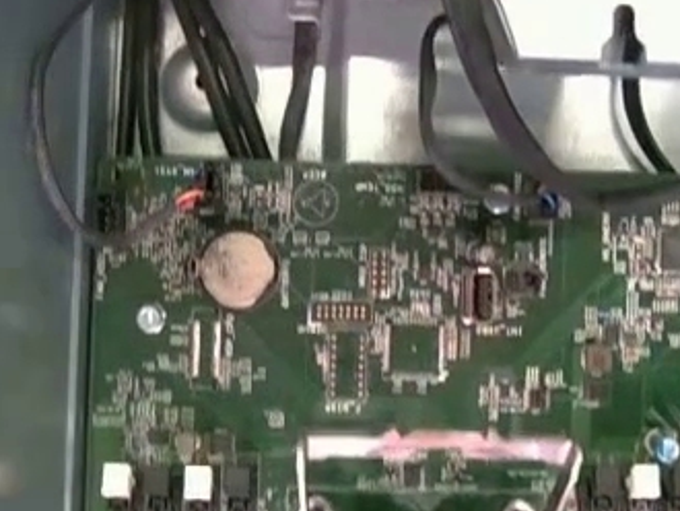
The 3D distance between point [561, 128] and point [219, 435] comes to 132 mm.
The depth of point [248, 262] is 220 mm.
Point [573, 332] lies at roughly 225 mm from the camera.
From point [297, 483] to point [439, 54] it is 129 mm.
Measured from the camera, point [297, 483] is 221 mm away.
